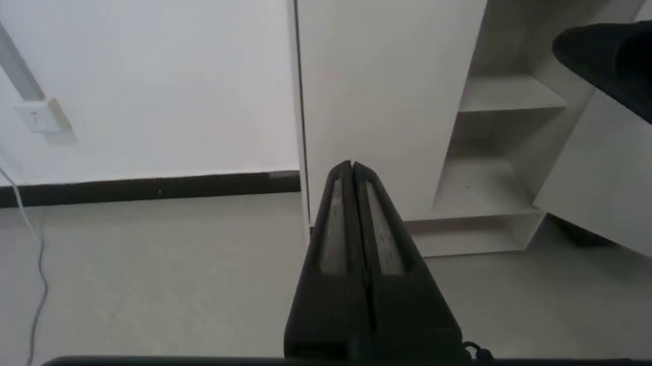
Between the surface at (262, 110) and the cabinet seen at (386, 92), the one lying at greater depth is the surface at (262, 110).
Between the surface at (411, 28) and the surface at (216, 118), the one lying at greater depth is the surface at (216, 118).
Between the surface at (612, 340) and the surface at (583, 103), the one lying at greater depth is the surface at (612, 340).
Between the surface at (133, 58) and the surface at (80, 177), the one lying at greater depth is the surface at (80, 177).
The surface at (80, 177) and the surface at (216, 118) are 37 cm apart.
